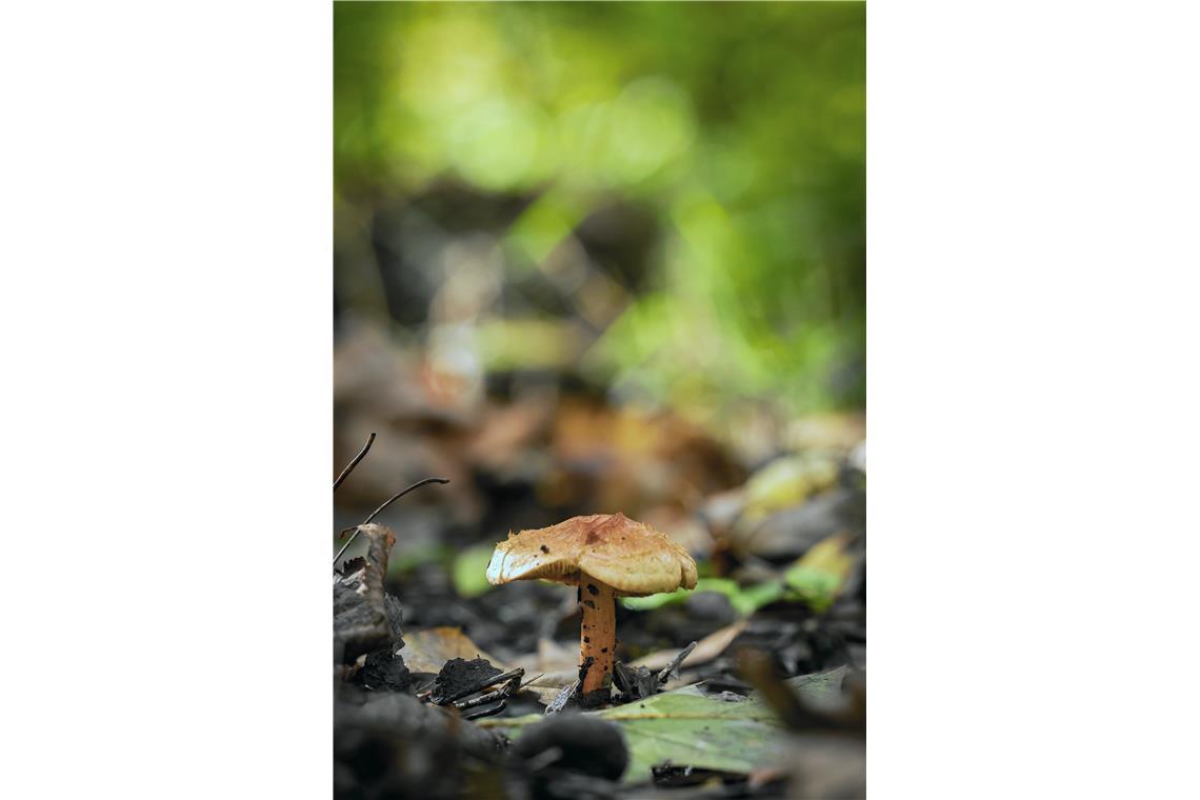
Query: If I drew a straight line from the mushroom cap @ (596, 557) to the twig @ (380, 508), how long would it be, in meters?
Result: 0.056 meters
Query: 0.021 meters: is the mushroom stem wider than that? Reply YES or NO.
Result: NO
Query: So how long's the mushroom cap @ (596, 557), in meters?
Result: 0.047 meters
